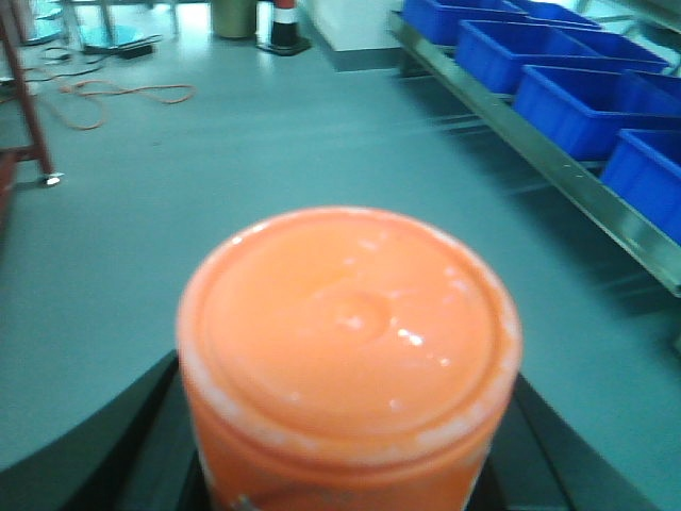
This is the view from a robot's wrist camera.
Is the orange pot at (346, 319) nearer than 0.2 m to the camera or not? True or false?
true

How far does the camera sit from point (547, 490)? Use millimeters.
83 mm

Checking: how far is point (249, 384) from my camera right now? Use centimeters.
7.9 cm

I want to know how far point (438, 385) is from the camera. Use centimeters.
7.9 cm

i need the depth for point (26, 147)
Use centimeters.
179.1 cm

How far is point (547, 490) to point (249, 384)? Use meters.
0.049 m

